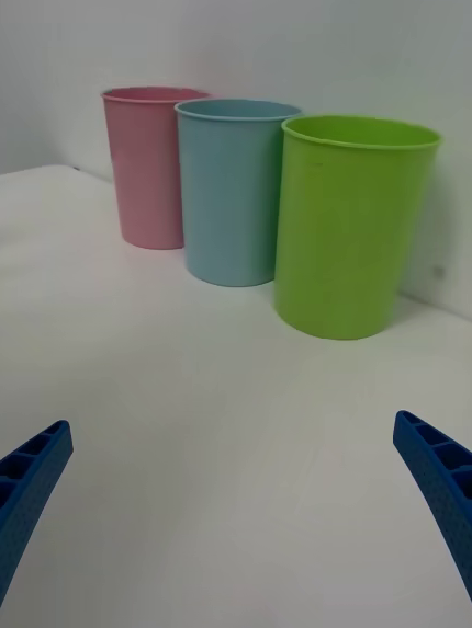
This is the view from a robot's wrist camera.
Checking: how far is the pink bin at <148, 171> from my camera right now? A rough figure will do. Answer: 62 centimetres.
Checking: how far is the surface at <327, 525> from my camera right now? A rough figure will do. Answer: 32 centimetres.
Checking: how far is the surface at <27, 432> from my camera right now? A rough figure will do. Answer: 38 centimetres.
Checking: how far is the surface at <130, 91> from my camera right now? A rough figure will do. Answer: 68 centimetres.
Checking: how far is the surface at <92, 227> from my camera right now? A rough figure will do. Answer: 75 centimetres.
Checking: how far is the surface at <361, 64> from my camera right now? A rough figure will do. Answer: 51 centimetres.
